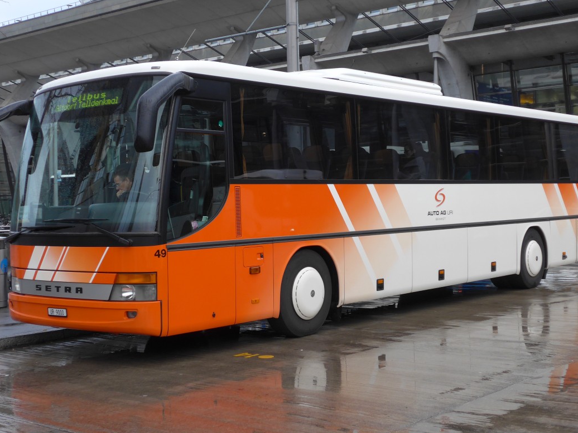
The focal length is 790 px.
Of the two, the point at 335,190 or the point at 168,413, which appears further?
the point at 335,190

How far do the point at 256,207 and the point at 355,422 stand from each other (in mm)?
3881

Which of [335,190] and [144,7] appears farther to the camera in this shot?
[144,7]

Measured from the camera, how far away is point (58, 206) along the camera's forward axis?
8.68 metres

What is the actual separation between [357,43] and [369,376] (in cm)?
3491

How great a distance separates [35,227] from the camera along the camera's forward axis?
880 cm

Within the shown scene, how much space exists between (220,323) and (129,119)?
2.46 metres

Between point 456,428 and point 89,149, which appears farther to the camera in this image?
point 89,149

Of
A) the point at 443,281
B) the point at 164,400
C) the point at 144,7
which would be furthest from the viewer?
the point at 144,7

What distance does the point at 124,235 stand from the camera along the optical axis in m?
8.13

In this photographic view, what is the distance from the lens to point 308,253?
10.1 m

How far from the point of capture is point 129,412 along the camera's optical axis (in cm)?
638

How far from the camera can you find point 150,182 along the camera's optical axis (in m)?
8.21

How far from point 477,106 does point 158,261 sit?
7.35 meters

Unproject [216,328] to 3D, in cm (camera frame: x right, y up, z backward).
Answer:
(-102, -159, -1113)

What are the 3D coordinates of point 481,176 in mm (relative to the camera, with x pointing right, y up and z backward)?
(3276, 674, -13394)

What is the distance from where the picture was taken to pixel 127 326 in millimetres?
8114

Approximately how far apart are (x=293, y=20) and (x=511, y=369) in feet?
35.3

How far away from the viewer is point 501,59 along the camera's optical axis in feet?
113

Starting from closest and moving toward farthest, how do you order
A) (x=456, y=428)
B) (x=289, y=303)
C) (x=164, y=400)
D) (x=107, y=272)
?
(x=456, y=428)
(x=164, y=400)
(x=107, y=272)
(x=289, y=303)

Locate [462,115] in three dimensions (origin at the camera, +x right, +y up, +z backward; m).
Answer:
(2.88, 1.68, -13.02)

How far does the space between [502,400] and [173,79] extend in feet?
14.8

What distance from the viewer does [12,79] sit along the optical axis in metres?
51.6
